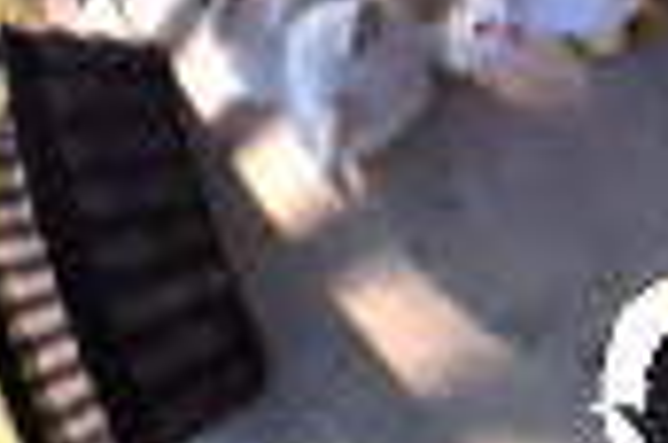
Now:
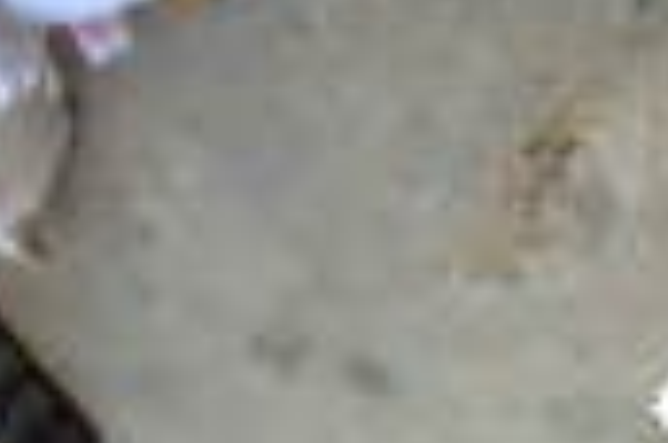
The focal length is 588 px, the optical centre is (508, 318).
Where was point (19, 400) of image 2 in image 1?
[214, 319]
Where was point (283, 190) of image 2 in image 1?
[600, 200]
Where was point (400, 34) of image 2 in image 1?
out of view
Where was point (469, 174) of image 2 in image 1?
out of view
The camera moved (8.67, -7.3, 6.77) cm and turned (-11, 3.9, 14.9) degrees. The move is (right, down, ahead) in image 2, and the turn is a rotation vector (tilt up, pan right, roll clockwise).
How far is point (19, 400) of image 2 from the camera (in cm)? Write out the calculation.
Same point in image 1: (214, 319)
Lens distortion: too large to triangulate
Depth by eye ≈ 33.2 cm
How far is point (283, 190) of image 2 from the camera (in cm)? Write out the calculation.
Same point in image 1: (600, 200)
Lens distortion: too large to triangulate
Depth by eye ≈ 20.8 cm
